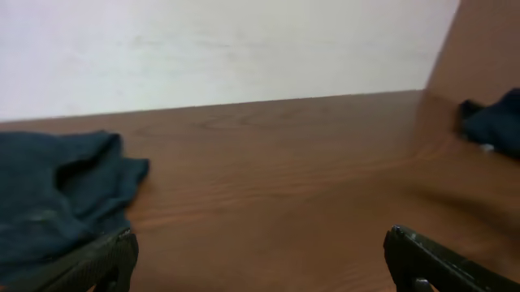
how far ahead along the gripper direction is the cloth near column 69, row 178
about 177 mm

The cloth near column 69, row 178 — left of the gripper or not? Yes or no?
yes

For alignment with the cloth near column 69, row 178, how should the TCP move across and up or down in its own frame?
216 mm left, 89 mm down

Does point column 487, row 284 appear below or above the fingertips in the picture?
below

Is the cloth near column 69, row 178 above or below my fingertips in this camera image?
above

